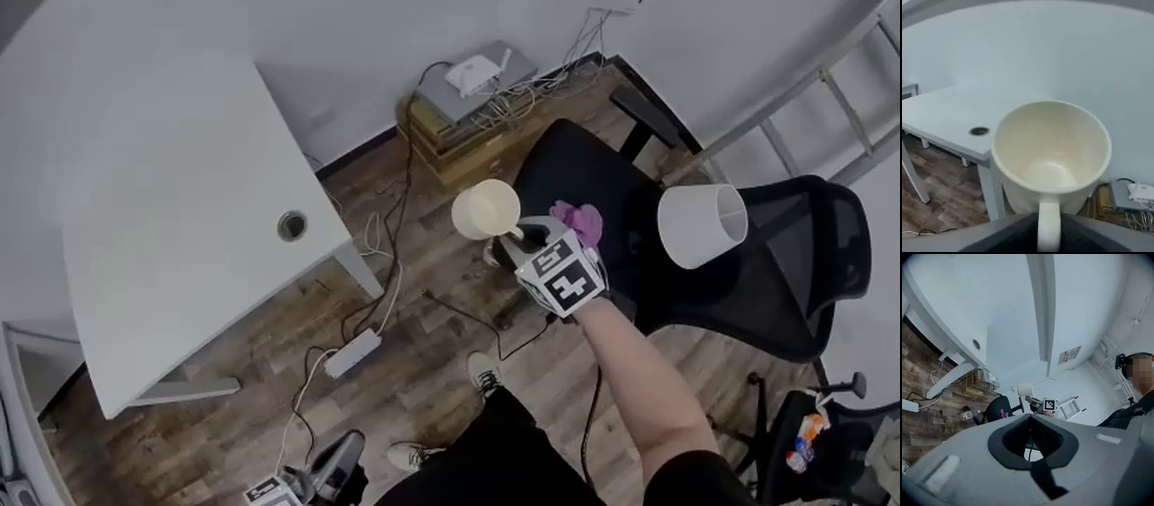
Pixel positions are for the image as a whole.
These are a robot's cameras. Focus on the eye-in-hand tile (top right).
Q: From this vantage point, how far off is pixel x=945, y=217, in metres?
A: The z-distance from the camera to pixel x=945, y=217 is 0.88 metres.
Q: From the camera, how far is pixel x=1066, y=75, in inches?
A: From the viewpoint of this photo, pixel x=1066, y=75 is 30 inches away.
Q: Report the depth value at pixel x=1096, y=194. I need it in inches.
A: Along the camera's viewing axis, pixel x=1096, y=194 is 31 inches out.
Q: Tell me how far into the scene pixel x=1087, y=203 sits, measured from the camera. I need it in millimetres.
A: Seen from the camera, pixel x=1087, y=203 lies at a depth of 913 millimetres.
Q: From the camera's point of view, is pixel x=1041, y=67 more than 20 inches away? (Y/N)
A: Y.
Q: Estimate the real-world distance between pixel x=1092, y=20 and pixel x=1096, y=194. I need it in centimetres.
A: In the real scene, pixel x=1092, y=20 and pixel x=1096, y=194 are separated by 95 centimetres, point to point.
